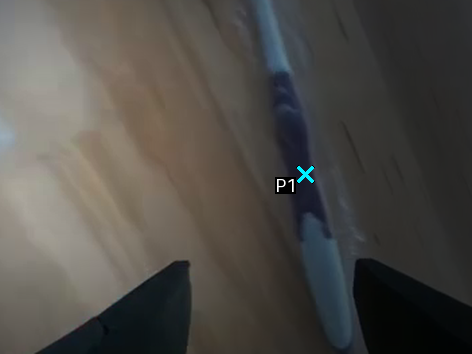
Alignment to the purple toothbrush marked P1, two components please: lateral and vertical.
0.6in right / 0.3in up
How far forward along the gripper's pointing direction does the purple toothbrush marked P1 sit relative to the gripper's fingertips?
2.3in
